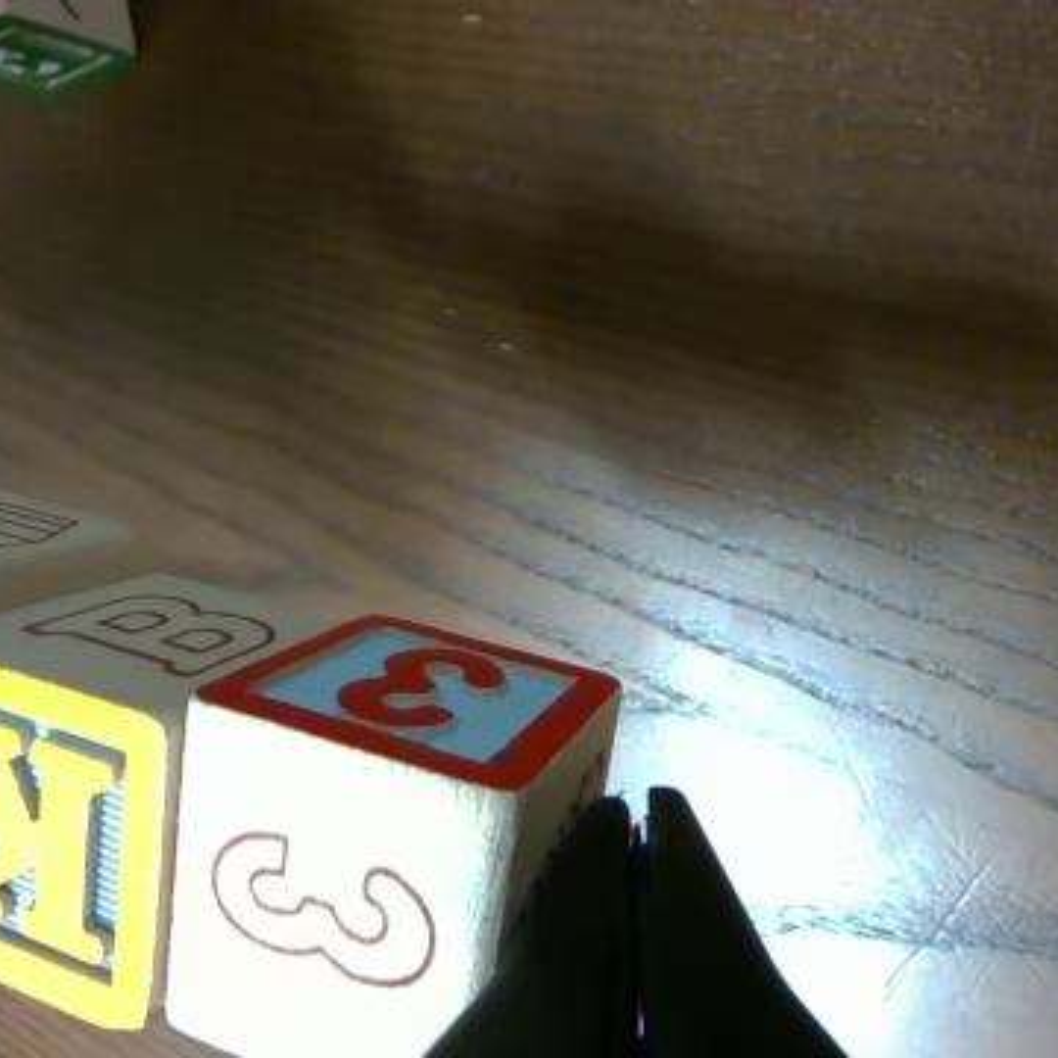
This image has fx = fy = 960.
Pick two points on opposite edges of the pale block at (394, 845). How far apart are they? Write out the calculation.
Real size ≈ 3.3 cm
Opposite edges: (180, 823), (543, 861)
Size in the image = √((543 − 180)² + (861 − 823)²) = 365 px
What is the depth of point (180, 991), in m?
0.086
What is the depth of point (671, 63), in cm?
15.9
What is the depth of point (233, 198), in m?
0.202
